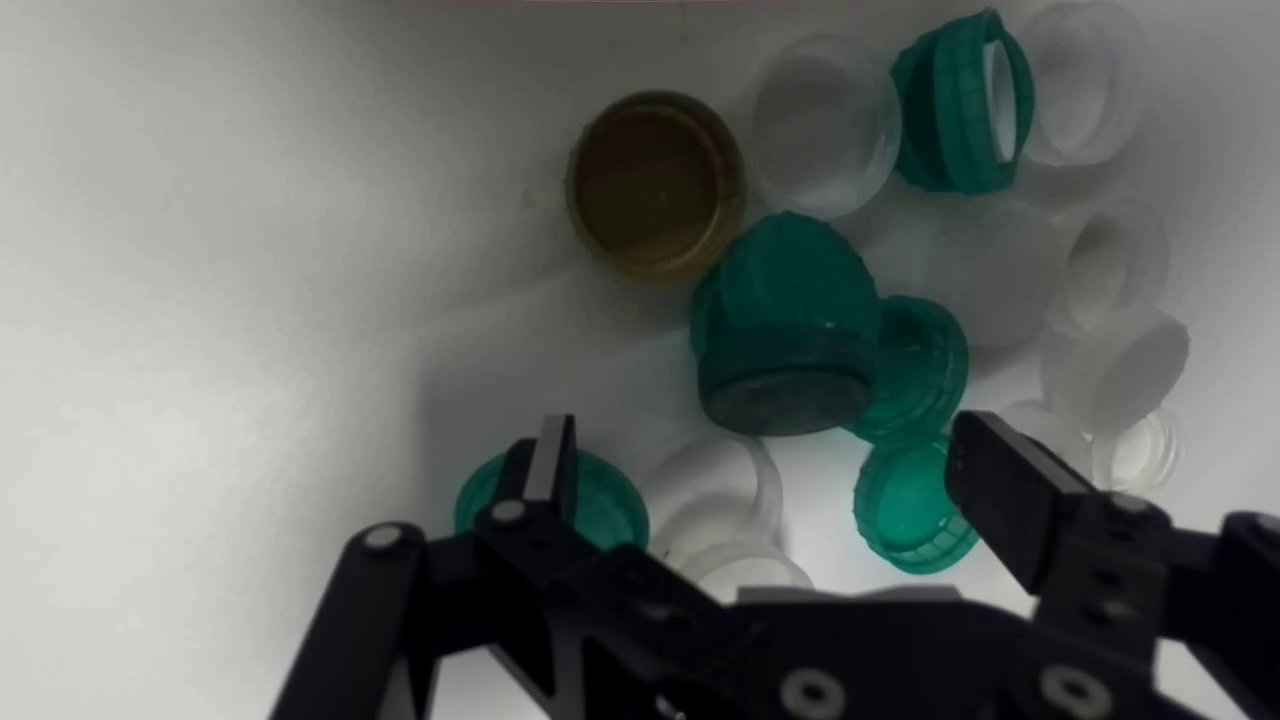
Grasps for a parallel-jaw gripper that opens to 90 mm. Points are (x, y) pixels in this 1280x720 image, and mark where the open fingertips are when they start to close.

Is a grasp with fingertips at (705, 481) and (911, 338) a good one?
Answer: No

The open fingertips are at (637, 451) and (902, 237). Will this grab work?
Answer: Yes

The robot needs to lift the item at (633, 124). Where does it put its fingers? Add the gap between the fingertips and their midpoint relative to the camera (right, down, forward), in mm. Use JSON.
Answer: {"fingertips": [[650, 400], [864, 240]], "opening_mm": 66, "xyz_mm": [31, -10, 164]}

